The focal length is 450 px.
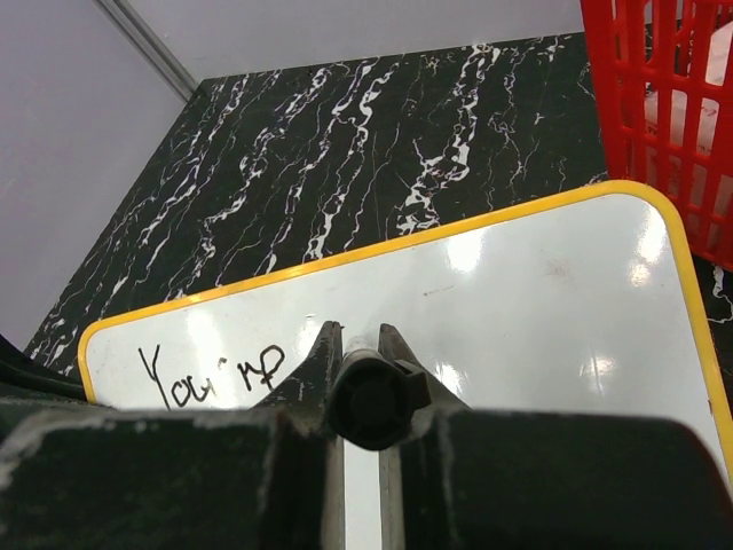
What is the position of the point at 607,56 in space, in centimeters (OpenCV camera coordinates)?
(12.8, -12.1, 24.0)

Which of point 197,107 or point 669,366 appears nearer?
point 669,366

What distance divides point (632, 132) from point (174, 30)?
0.716m

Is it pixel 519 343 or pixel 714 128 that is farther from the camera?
pixel 714 128

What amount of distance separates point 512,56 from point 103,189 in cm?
61.9

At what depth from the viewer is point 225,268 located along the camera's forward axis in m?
0.528

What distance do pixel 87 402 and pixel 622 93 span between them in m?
0.385

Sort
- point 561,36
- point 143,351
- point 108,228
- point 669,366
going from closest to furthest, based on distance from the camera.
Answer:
1. point 669,366
2. point 143,351
3. point 561,36
4. point 108,228

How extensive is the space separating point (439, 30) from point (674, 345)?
50.4 centimetres

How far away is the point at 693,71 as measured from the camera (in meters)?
0.211

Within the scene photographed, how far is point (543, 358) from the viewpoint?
0.666ft

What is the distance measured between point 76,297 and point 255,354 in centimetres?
49.9

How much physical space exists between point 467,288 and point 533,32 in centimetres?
44.6

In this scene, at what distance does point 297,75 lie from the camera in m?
0.677

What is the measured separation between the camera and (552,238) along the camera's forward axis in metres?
0.199

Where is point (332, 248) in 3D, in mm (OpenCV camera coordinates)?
(-41, -34, 479)

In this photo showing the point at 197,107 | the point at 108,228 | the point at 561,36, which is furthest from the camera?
the point at 197,107

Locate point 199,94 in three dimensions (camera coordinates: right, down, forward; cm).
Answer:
(-29.5, -32.0, 76.9)

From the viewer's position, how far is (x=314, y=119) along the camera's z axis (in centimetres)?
60.3

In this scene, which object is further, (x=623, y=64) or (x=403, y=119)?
(x=403, y=119)

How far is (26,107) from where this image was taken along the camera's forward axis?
59.7 centimetres

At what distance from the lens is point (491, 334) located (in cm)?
21.0

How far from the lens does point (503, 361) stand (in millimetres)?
209
